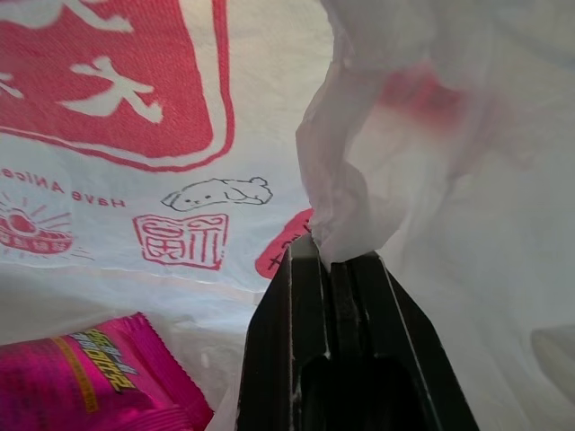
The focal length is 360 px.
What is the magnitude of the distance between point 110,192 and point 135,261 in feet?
0.20

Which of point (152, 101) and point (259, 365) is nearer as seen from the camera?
point (259, 365)

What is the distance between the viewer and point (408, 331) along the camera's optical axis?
0.06m

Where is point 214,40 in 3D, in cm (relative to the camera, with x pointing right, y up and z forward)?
(-2.7, 6.8, 13.8)

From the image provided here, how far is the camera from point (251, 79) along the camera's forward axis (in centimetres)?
14.7

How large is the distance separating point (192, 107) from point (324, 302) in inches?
4.83

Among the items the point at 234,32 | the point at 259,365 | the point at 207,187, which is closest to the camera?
the point at 259,365

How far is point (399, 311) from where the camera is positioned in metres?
0.06

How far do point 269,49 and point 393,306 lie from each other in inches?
4.46

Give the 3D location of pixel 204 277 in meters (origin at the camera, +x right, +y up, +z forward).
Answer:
(-0.054, -0.043, 0.242)

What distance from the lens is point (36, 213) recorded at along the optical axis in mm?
197

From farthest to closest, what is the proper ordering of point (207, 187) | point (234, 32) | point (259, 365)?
1. point (207, 187)
2. point (234, 32)
3. point (259, 365)

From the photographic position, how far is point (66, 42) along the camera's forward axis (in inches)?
5.45

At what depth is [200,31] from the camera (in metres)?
0.14

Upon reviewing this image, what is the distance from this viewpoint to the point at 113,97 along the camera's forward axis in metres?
0.15

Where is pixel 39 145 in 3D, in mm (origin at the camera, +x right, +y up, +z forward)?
(-108, 31, 156)

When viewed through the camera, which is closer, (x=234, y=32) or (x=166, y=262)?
(x=234, y=32)

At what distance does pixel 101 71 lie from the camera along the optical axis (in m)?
0.15

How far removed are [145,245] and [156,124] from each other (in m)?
0.07

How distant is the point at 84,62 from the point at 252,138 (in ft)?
0.25

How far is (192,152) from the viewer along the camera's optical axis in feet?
0.57

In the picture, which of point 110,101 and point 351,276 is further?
point 110,101

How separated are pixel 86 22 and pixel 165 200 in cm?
8.8
